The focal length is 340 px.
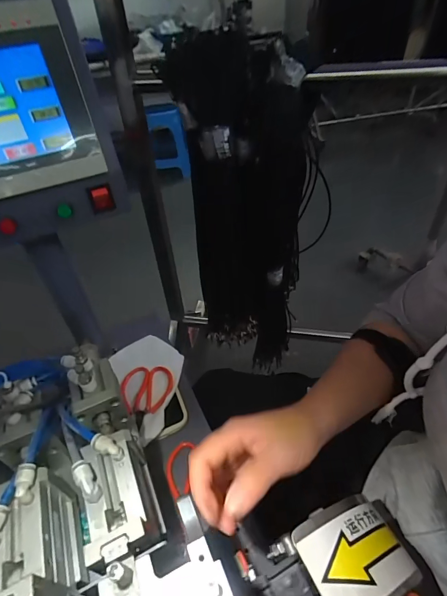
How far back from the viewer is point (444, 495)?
11.31 inches

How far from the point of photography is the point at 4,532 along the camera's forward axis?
25.4 centimetres

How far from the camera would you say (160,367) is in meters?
0.528

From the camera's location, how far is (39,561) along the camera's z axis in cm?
24.1

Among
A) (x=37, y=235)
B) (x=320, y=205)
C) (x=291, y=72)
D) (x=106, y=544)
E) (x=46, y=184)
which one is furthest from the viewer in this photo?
(x=320, y=205)

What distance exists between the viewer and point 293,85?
0.586 m

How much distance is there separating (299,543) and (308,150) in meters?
0.597

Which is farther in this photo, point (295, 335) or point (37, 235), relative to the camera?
point (295, 335)

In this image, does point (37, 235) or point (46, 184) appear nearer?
point (46, 184)

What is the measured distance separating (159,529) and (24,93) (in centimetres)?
40.6

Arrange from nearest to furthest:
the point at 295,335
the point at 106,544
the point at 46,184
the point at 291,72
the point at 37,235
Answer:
the point at 106,544 < the point at 46,184 < the point at 37,235 < the point at 291,72 < the point at 295,335

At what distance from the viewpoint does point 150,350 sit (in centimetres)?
56.3

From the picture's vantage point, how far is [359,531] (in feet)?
0.853

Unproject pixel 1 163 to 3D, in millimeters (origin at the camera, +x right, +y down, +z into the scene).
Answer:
(-213, -130, 321)

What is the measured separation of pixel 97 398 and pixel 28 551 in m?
0.123

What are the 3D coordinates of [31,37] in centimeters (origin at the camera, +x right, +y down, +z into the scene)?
(-16.9, -22.9, 29.0)

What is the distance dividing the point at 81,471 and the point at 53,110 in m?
0.318

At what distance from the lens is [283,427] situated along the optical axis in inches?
10.53

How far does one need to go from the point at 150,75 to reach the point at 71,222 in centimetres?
45.0

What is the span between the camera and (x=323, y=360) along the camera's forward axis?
54.97 inches

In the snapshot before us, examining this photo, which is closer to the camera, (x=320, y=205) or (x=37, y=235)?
(x=37, y=235)

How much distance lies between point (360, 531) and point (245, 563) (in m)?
0.090

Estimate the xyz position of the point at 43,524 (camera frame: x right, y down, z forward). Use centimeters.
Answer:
(-13.6, 17.2, 25.9)
